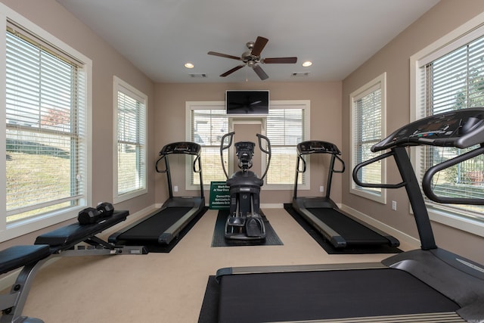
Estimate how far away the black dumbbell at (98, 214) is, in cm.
201.6
